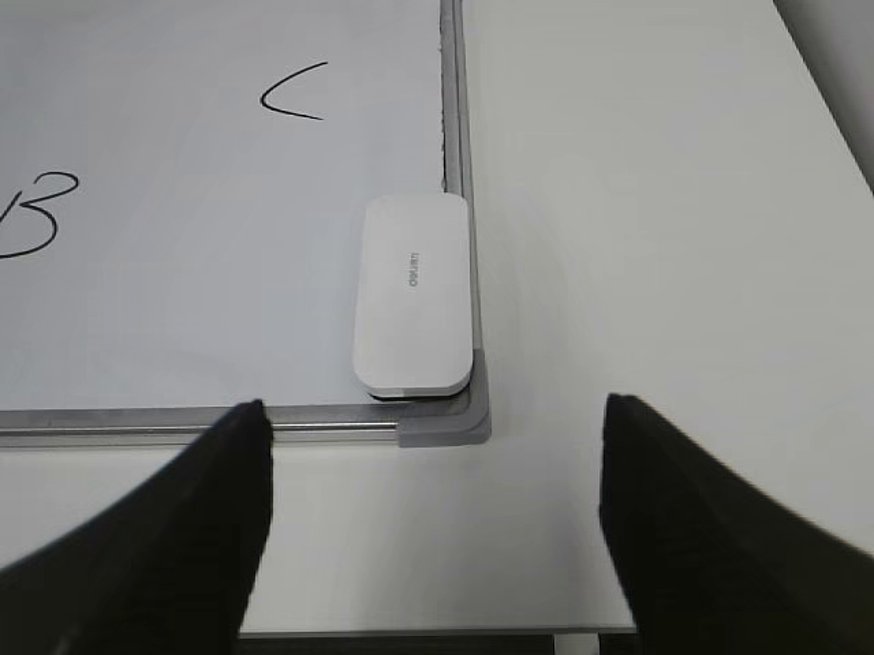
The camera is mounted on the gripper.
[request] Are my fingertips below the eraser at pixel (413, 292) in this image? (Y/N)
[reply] Y.
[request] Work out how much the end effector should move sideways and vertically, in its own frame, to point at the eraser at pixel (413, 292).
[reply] To center the eraser at pixel (413, 292) on the tool axis, the gripper moves 0.007 metres to the left and 0.068 metres down.
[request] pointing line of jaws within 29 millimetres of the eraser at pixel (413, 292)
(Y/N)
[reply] N
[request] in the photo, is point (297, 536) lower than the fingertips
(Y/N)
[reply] Y.
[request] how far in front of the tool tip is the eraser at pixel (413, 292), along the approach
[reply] Counting only the direction the gripper points, the eraser at pixel (413, 292) is ahead of the jaw tips by 0.225 metres.
